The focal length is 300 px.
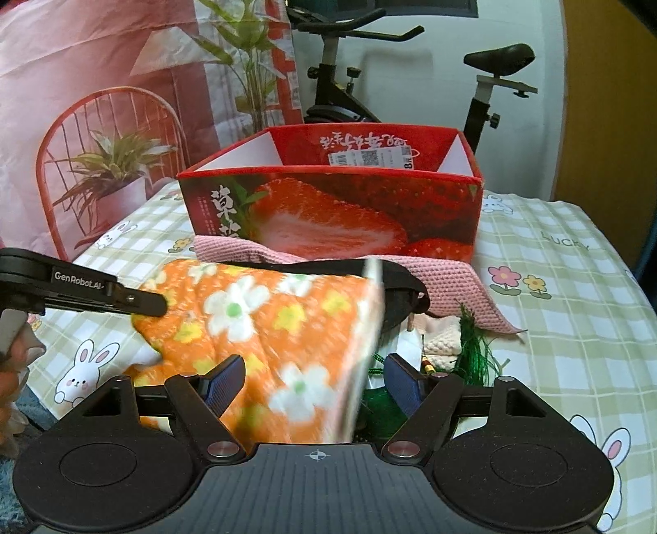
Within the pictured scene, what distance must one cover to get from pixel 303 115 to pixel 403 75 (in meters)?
0.480

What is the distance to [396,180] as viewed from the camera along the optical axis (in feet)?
0.744

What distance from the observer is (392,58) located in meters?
1.026

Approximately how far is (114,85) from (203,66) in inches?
10.79

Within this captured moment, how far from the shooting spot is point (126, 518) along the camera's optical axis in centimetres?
3.2

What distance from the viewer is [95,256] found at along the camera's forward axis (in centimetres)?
46.4

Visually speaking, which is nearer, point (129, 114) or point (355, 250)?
point (355, 250)

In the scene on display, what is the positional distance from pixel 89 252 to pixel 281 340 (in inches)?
20.92

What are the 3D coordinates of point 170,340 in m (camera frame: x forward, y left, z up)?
(0.207, 0.106, -0.039)

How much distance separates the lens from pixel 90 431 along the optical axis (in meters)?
0.052

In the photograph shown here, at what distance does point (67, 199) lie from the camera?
49.9 centimetres

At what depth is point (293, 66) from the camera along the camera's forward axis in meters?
0.903

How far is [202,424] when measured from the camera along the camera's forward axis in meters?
0.064

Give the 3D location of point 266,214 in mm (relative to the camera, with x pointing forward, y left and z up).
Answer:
(294, 47, 71)

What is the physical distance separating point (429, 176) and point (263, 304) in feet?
0.510

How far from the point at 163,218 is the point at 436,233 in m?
0.500

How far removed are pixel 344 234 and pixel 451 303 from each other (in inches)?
4.49

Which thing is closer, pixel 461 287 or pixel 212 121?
pixel 461 287

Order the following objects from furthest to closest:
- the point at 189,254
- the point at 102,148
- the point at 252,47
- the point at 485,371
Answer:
the point at 252,47 → the point at 102,148 → the point at 189,254 → the point at 485,371

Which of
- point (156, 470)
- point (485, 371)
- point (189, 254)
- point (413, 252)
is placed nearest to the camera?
point (156, 470)

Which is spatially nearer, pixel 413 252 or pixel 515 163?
pixel 413 252

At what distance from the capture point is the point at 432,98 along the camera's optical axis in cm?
105.0

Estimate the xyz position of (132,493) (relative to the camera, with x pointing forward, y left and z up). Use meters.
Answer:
(0.038, 0.032, -0.037)
